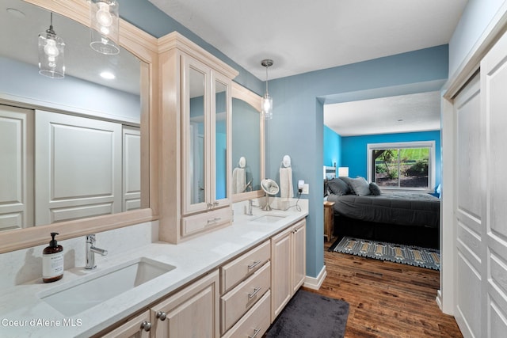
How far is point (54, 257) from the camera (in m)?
1.01
